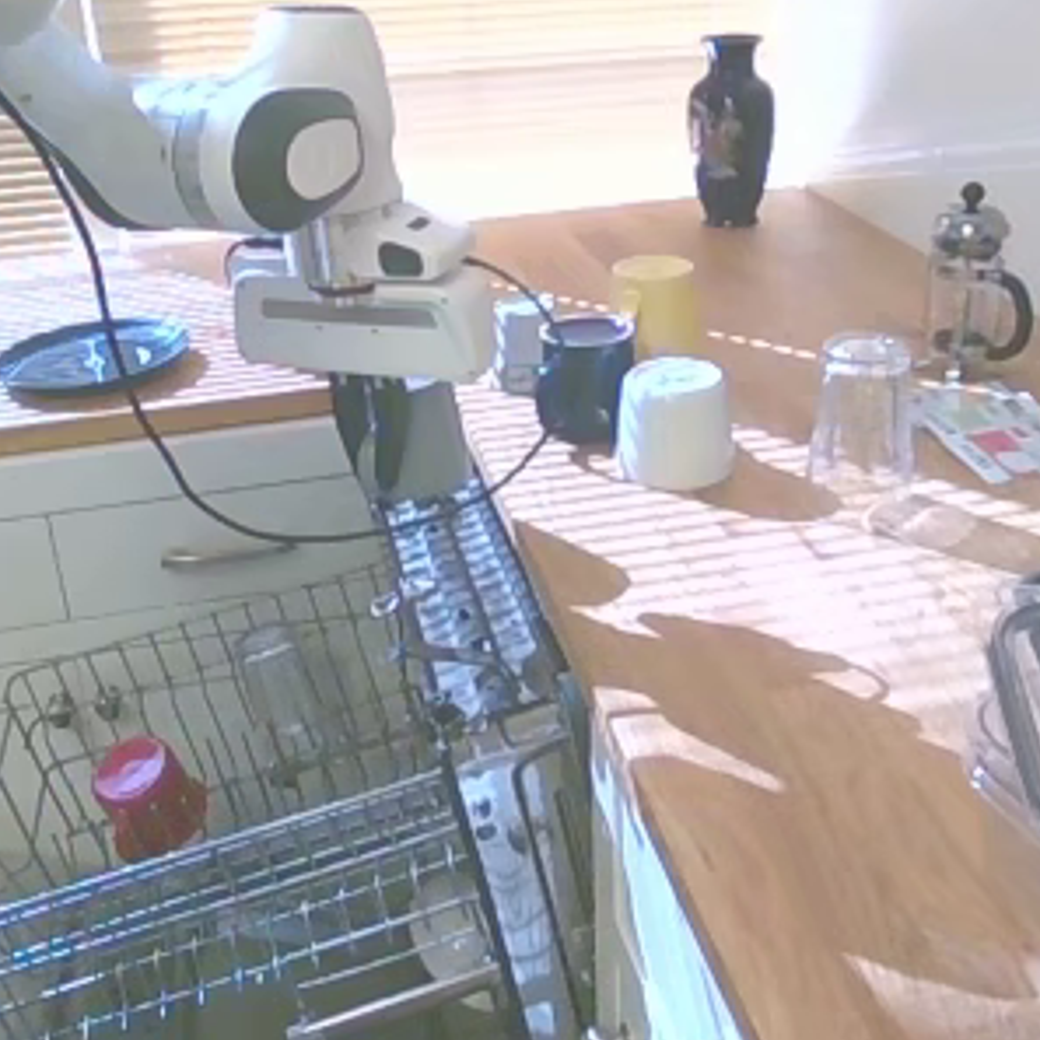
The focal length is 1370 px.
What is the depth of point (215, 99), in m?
0.819
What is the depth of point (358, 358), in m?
0.975
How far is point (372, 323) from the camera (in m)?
0.958
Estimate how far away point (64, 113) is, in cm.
82.5
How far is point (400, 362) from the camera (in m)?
0.961
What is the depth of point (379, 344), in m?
0.963
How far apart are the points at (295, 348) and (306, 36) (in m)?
0.234
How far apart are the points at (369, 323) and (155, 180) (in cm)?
18.7
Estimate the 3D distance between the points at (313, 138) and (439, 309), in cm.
15.3
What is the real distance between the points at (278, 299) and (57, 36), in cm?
24.8
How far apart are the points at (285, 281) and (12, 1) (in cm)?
34.7
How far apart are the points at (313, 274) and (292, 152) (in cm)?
12.6
